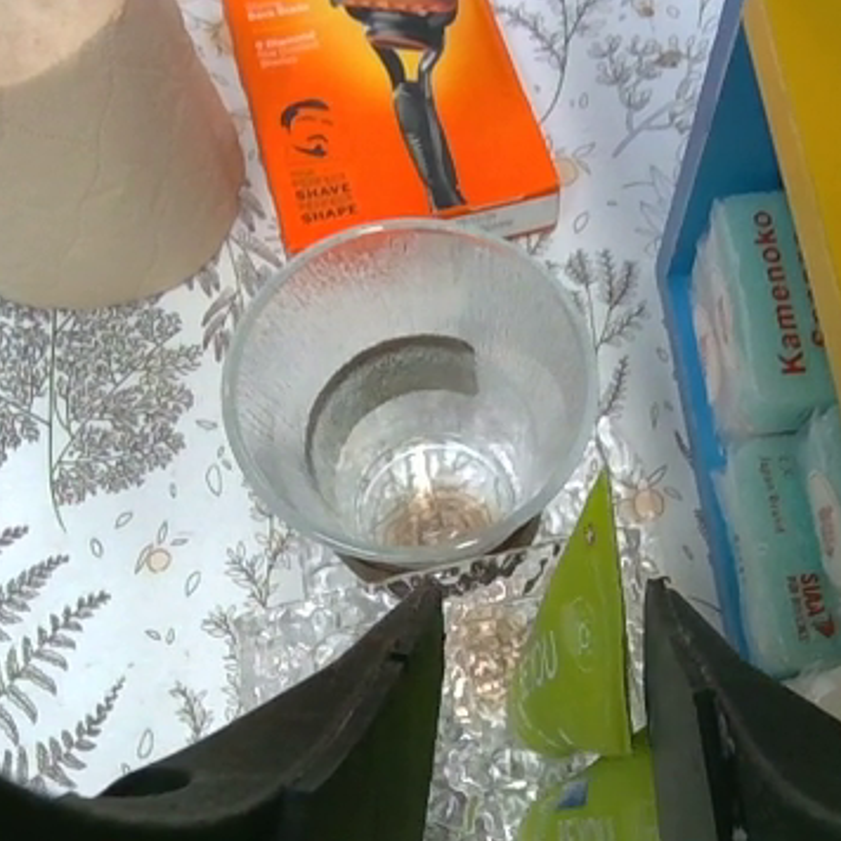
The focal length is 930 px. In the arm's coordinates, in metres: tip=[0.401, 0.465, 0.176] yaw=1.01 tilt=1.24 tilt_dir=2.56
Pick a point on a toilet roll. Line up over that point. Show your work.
Toilet roll: at (1, 64)
Going straight down, the gripper lands at: (533, 661)
Error right in the picture: about -0.140 m
Error up in the picture: about 0.151 m
Picture right, in the arm's axes = (cos(yaw), sin(yaw)) = (cos(1.01), sin(1.01)) = (0.532, 0.847)
Picture up, in the arm's axes = (-sin(yaw), cos(yaw)) = (-0.847, 0.532)
Move = error right * picture right + error up * picture up = -0.140 * (0.532, 0.847) + 0.151 * (-0.847, 0.532) = (-0.202, -0.038) m
New position = tip + move = (0.401, 0.465) + (-0.202, -0.038) = (0.199, 0.427) m
Distance to move = sqrt((-0.202)^2 + (-0.038)^2) = 0.206 m
Lined up to begin with (within 0.02 m)? 0.206 >= 0.02, so no
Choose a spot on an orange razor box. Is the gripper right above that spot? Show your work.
Orange razor box: at (390, 107)
Going straight down, the gripper lands at: (533, 661)
Error right in the picture: about -0.053 m
Error up in the picture: about 0.218 m
Picture right, in the arm's axes = (cos(yaw), sin(yaw)) = (cos(1.01), sin(1.01)) = (0.532, 0.847)
Picture up, in the arm's axes = (-sin(yaw), cos(yaw)) = (-0.847, 0.532)
Move = error right * picture right + error up * picture up = -0.053 * (0.532, 0.847) + 0.218 * (-0.847, 0.532) = (-0.213, 0.071) m
New position = tip + move = (0.401, 0.465) + (-0.213, 0.071) = (0.188, 0.536) m
Distance to move = sqrt((-0.213)^2 + 0.071^2) = 0.225 m
Lined up (within 0.02 m)? 0.225 >= 0.02, so no
